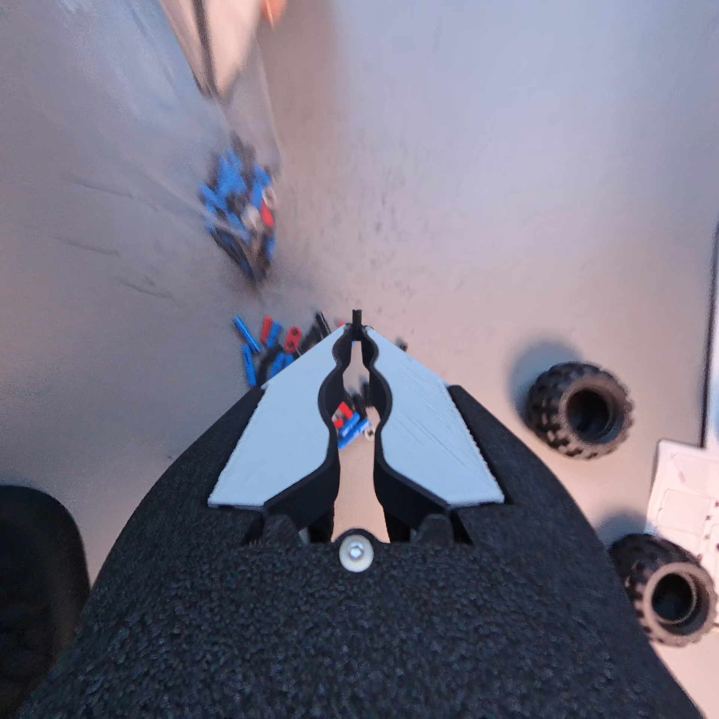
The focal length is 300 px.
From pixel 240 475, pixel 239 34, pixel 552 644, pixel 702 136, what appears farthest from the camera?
pixel 702 136

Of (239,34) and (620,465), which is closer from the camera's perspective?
(239,34)

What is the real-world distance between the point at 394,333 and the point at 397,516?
12.8 cm

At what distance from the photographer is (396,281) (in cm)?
19.1

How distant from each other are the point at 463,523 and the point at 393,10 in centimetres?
29.3

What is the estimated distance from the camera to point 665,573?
0.541ft

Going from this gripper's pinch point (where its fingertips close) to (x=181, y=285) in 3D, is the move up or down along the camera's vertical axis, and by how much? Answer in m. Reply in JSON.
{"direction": "up", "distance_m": 0.031}

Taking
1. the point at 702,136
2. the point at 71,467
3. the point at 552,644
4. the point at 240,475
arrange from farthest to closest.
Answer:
the point at 702,136 > the point at 71,467 > the point at 240,475 > the point at 552,644

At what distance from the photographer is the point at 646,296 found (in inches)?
7.85

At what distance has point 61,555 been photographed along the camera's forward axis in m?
0.16

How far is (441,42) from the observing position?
0.648 feet

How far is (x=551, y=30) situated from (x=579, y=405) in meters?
0.25

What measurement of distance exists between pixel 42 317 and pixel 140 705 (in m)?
0.22

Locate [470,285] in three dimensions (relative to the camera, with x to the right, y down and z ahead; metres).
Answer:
(0.072, -0.047, 0.194)

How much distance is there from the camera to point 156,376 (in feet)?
0.59

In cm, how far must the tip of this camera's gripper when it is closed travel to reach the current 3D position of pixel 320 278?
5.7

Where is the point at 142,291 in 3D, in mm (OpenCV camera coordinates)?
(-131, -41, 182)

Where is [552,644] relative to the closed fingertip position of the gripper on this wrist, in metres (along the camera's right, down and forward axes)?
(0.027, 0.054, -0.110)

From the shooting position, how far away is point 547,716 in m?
0.04

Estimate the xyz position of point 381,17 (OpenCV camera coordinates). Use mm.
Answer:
(14, -222, 196)

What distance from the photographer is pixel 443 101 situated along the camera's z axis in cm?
19.7

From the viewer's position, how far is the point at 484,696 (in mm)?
38

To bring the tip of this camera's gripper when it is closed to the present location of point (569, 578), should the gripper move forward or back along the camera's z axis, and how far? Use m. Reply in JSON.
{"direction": "back", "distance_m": 0.101}

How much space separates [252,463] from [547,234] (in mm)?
222

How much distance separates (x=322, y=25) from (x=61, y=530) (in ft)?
1.11

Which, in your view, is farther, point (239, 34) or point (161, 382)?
point (161, 382)

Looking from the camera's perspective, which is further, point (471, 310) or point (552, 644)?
point (471, 310)
